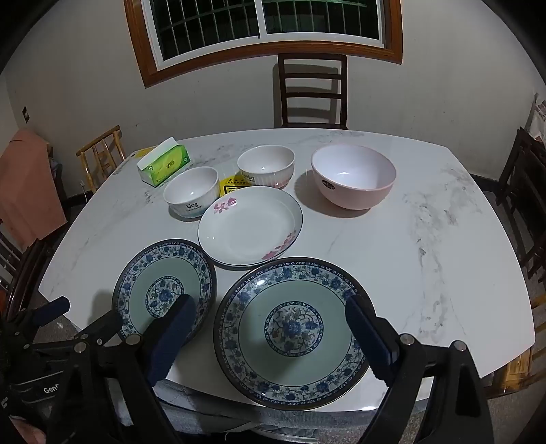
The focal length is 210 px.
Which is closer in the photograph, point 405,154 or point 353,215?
point 353,215

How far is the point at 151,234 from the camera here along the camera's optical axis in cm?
38.6

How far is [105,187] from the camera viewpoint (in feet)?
1.920

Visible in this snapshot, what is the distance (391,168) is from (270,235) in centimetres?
24.5

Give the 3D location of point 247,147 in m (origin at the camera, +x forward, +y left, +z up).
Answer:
(0.564, 0.062, 0.255)

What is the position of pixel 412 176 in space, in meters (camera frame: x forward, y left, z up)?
(0.413, -0.351, 0.147)

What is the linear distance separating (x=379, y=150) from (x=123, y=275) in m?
0.677

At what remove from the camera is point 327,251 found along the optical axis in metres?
0.314

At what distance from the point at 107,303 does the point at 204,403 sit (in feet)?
0.827

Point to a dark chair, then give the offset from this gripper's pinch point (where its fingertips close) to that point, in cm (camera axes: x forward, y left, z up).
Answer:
[312,92], offset (73.9, -21.8, 76.4)

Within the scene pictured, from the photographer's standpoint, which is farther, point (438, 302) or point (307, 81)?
point (307, 81)

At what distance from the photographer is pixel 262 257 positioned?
310 mm

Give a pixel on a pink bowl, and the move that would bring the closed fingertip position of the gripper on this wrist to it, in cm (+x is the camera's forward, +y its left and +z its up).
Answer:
(354, 179), offset (26.7, -17.2, 15.3)

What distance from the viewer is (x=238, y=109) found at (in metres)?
1.075

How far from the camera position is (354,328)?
0.095m

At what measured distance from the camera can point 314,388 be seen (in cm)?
18.5

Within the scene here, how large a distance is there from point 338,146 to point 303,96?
75.5 centimetres

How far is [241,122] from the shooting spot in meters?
1.139

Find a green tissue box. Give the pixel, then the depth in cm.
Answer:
(162, 163), 48.5 cm

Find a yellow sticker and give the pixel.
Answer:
(231, 186)

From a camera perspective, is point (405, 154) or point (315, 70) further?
point (315, 70)
